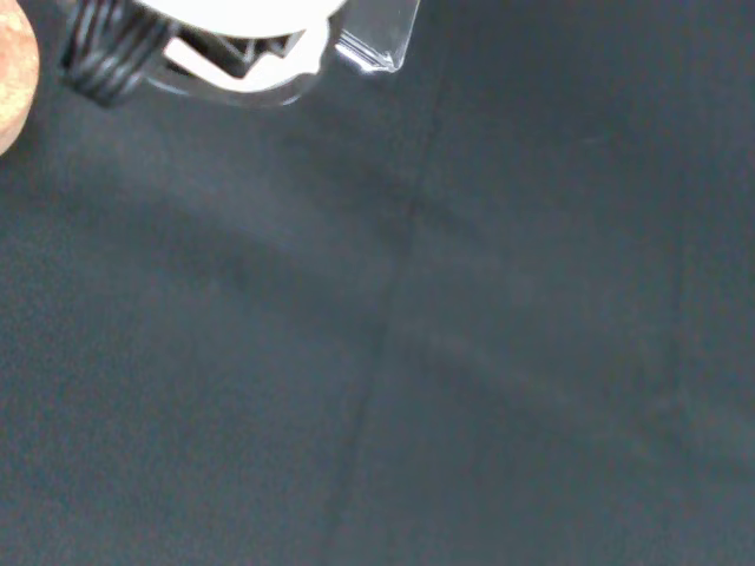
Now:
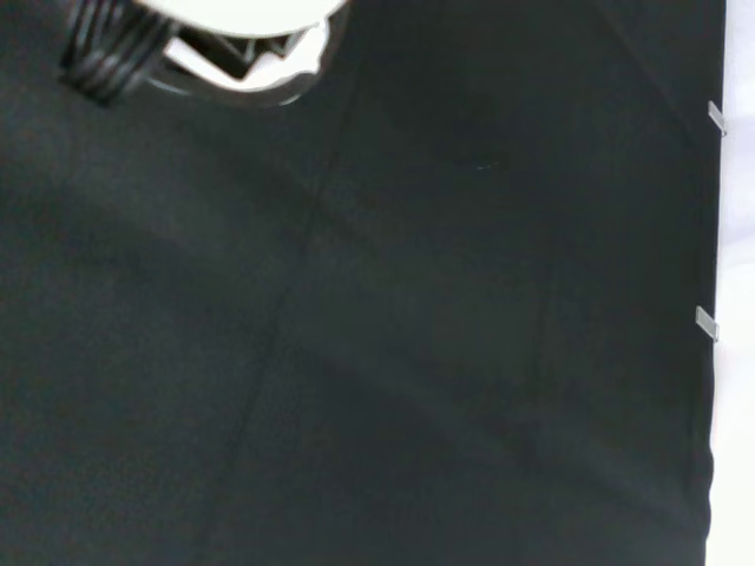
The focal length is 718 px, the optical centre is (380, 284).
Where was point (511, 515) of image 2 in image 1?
[658, 515]
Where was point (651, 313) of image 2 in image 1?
out of view
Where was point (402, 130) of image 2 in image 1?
[500, 110]
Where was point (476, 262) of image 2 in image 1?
[593, 243]
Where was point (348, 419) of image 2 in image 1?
[467, 416]
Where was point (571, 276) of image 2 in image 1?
[704, 251]
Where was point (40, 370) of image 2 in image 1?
[153, 379]
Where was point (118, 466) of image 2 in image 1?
[235, 471]
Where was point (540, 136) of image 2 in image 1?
[655, 102]
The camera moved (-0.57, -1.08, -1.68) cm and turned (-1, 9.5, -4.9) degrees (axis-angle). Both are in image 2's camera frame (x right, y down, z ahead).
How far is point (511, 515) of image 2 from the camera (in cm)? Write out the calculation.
Match in image 1: (658, 515)
Lens distortion: small
Without the rotation = (658, 515) rotated by (1, -9.5, 4.9) degrees = (509, 508)
Shift in y = 508 - 515 = -7 px, too small to triangulate
Depth ≈ 47.7 cm
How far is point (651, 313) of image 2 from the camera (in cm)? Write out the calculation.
Match in image 1: out of view, so can't triangulate
Depth ≈ 65.4 cm
